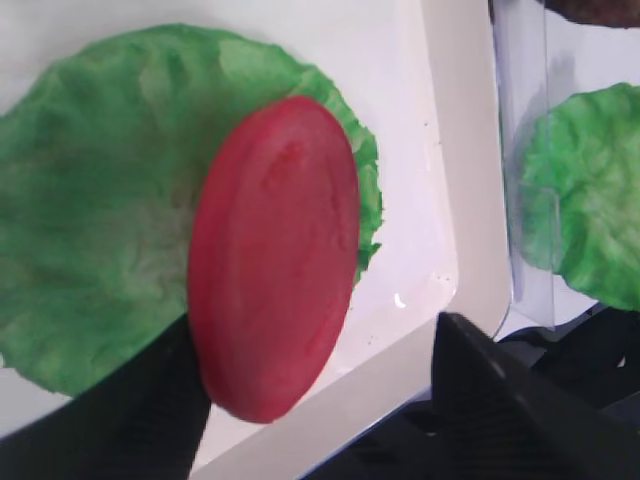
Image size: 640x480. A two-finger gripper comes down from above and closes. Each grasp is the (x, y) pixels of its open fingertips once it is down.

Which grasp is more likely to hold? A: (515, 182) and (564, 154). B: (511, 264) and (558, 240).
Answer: B

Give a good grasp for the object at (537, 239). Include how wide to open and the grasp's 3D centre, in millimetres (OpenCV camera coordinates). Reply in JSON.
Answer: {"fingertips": [[515, 236], [560, 209]], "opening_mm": 30, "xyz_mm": [100, 2, 226]}

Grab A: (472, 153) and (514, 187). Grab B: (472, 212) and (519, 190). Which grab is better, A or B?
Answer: B

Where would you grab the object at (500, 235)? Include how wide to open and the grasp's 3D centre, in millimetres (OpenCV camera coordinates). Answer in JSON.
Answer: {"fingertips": [[477, 214], [512, 190]], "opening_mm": 20, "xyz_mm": [73, -6, 207]}

